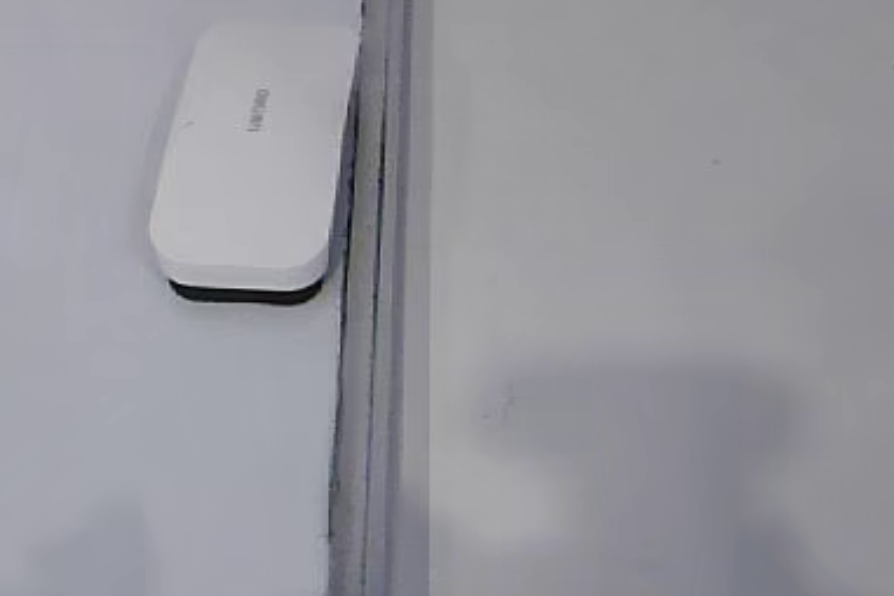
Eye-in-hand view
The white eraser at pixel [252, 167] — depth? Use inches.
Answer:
The white eraser at pixel [252, 167] sits about 15.5 inches away.
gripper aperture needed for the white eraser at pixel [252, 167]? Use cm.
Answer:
My estimate is 6.1 centimeters.
